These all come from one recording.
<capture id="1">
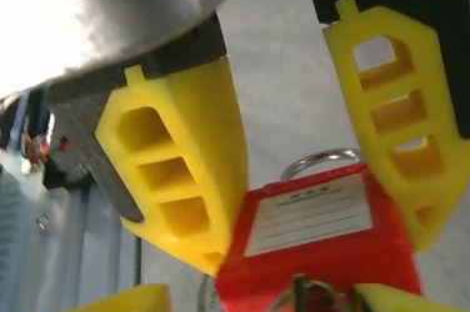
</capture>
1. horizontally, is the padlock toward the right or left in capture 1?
Right
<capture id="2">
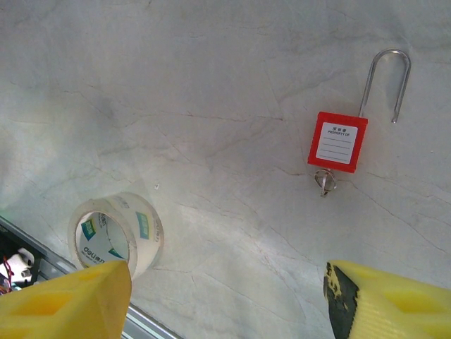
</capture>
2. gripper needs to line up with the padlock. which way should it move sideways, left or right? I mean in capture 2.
Right
